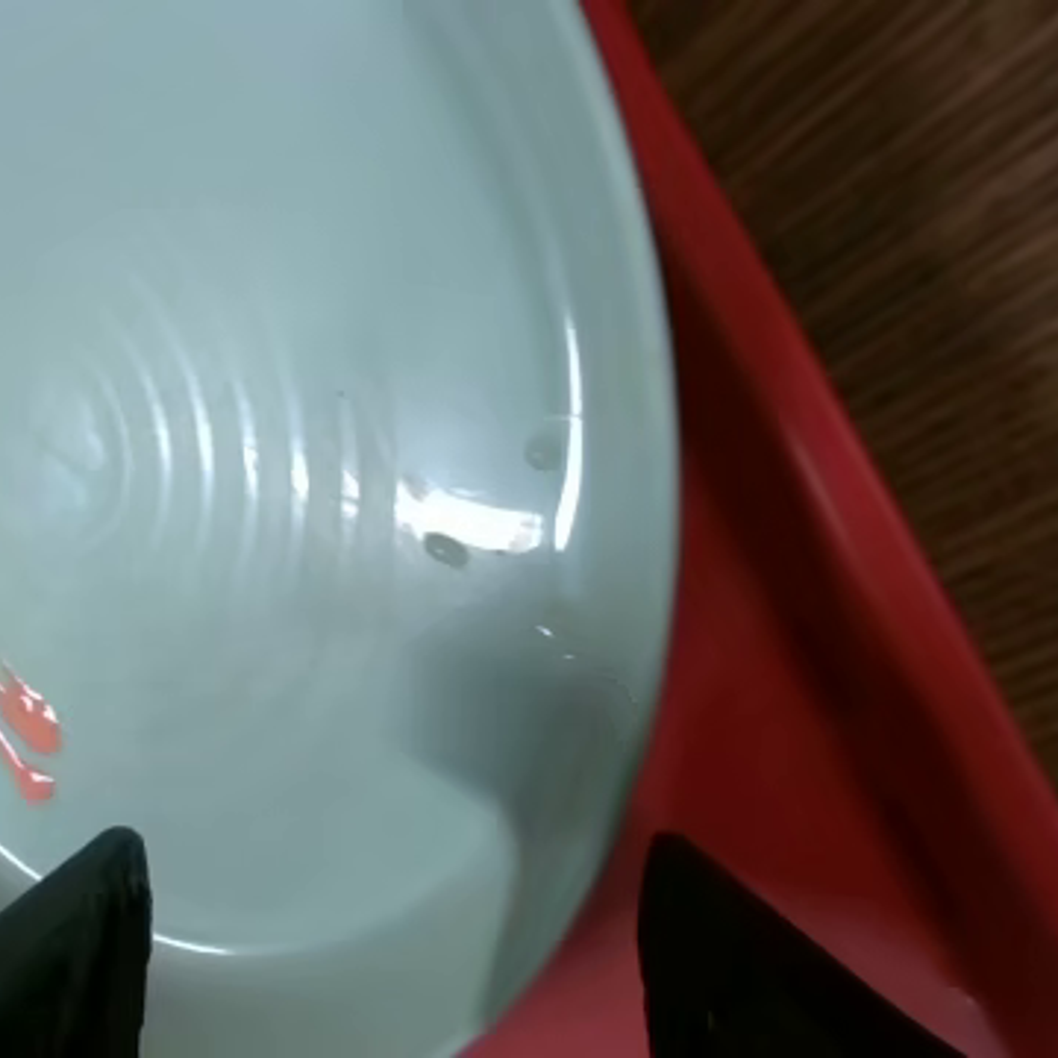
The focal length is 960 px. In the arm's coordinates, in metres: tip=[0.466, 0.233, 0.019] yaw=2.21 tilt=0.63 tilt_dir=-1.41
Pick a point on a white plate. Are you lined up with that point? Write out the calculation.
White plate: at (145, 292)
Going straight down, the gripper lands at: (483, 804)
Error right in the image ≈ -0.048 m
Error up in the image ≈ 0.059 m
Image right, in the arm's axes = (cos(yaw), sin(yaw)) = (cos(2.21), sin(2.21)) = (-0.597, 0.803)
Image up, in the arm's axes = (-sin(yaw), cos(yaw)) = (-0.803, -0.597)
Move = error right × image right + error up × image up = -0.048 × (-0.597, 0.803) + 0.059 × (-0.803, -0.597) = (-0.019, -0.074) m
Target = tip + move = (0.466, 0.233) + (-0.019, -0.074) = (0.447, 0.159) m
Length of the move = √((-0.019)² + (-0.074)²) = 0.076 m
Lined up (within 0.02 m)? 0.076 ≥ 0.02, so no
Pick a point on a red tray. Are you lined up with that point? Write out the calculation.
Red tray: at (844, 774)
Going straight down, the gripper lands at: (483, 804)
Error right in the image ≈ 0.038 m
Error up in the image ≈ 0.011 m
Image right, in the arm's axes = (cos(yaw), sin(yaw)) = (cos(2.21), sin(2.21)) = (-0.597, 0.803)
Image up, in the arm's axes = (-sin(yaw), cos(yaw)) = (-0.803, -0.597)
Move = error right × image right + error up × image up = 0.038 × (-0.597, 0.803) + 0.011 × (-0.803, -0.597) = (-0.032, 0.024) m
Target = tip + move = (0.466, 0.233) + (-0.032, 0.024) = (0.434, 0.257) m
Length of the move = √((-0.032)² + 0.024²) = 0.040 m
Lined up (within 0.02 m)? 0.040 ≥ 0.02, so no
